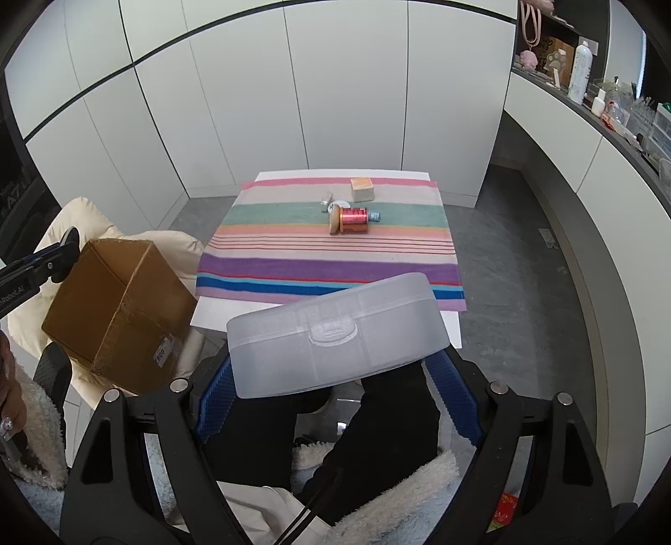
the frosted plastic case located at (367, 330) span across ... 3 cm.
the frosted plastic case located at (367, 330) distance to camera ... 9 cm.
distance between the striped cloth located at (273, 250) and the frosted plastic case located at (367, 330) ... 52 cm.
